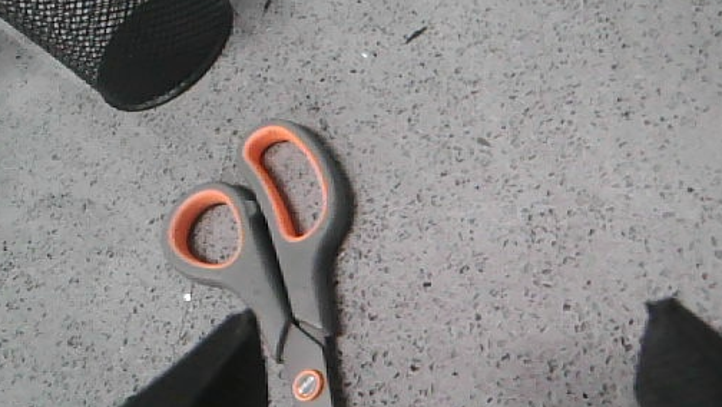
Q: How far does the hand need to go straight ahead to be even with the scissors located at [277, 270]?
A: Approx. 15 cm.
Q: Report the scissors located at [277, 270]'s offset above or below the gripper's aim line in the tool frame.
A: 6 cm down.
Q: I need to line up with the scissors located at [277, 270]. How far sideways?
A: 7 cm left.
